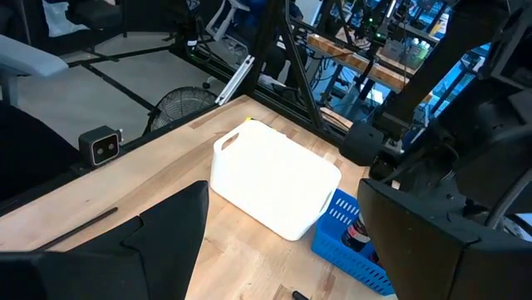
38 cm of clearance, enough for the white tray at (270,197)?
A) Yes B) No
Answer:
A
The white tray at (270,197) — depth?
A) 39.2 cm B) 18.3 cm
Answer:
A
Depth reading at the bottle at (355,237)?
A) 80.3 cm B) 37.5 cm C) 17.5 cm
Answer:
B
